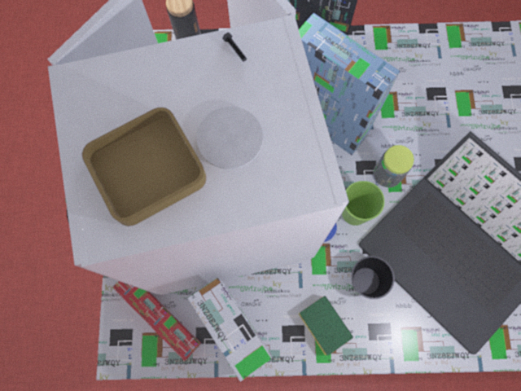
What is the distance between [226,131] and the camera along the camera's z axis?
25.83 inches

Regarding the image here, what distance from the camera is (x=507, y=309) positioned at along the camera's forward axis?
1048 mm

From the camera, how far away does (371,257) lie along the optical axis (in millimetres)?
1020

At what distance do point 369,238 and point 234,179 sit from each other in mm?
539

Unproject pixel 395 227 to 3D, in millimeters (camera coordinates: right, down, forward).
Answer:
(297, 71, 1098)

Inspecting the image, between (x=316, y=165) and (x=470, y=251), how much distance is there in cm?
60.1

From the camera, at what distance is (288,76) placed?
681 millimetres

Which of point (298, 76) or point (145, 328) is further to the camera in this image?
point (145, 328)

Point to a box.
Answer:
[159,318]

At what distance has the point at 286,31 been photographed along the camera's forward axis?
2.295ft

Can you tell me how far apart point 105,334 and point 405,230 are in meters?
0.69

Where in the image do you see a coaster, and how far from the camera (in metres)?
(229, 138), 0.653 metres

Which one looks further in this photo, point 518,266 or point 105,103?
point 518,266

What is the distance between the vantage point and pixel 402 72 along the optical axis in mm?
1212

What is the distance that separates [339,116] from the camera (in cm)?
103.4

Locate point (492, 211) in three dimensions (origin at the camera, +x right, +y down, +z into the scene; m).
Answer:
(0.480, 0.033, 1.032)

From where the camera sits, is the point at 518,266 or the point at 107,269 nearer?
the point at 107,269

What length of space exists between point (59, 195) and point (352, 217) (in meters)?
1.33

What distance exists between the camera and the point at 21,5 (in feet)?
7.08
